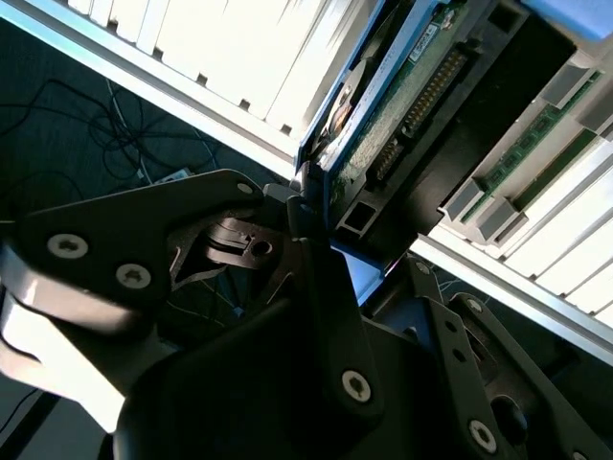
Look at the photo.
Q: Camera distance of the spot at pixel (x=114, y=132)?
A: approximately 1.217 metres
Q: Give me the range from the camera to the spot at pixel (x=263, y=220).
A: approximately 0.115 metres
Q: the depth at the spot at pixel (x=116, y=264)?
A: approximately 0.070 metres
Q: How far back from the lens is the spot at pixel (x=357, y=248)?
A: approximately 0.133 metres
